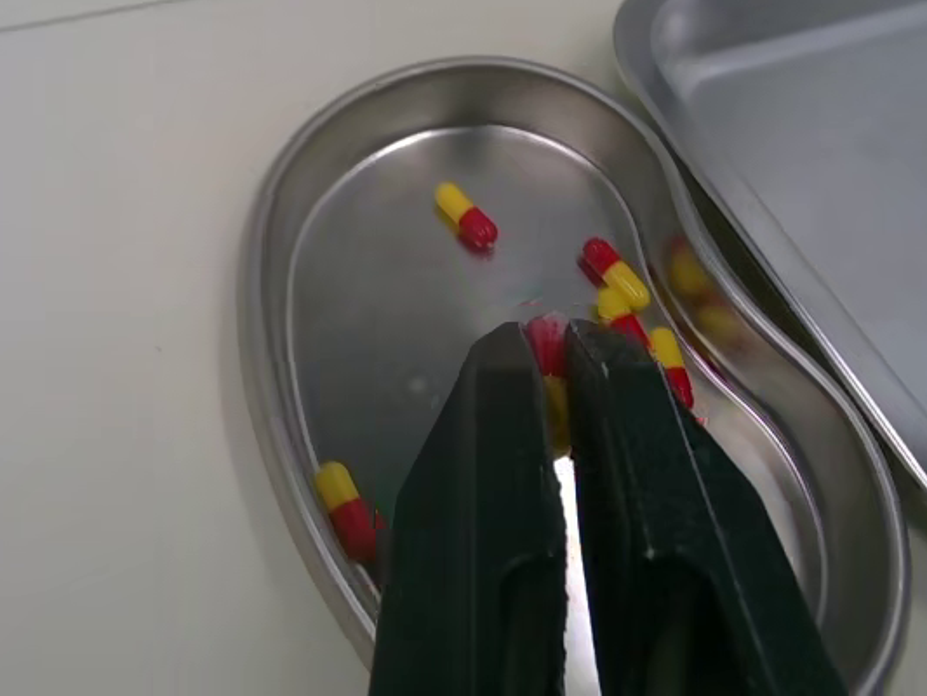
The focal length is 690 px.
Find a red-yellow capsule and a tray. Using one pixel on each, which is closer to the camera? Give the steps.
Red-yellow capsule: at (477, 230), depth ≈ 18.9 cm
Tray: at (872, 87), depth ≈ 24.9 cm
Compare the depths: 18.9 < 24.9
Answer: red-yellow capsule
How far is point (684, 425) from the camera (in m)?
0.071
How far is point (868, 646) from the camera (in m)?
0.132
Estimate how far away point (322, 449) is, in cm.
15.2
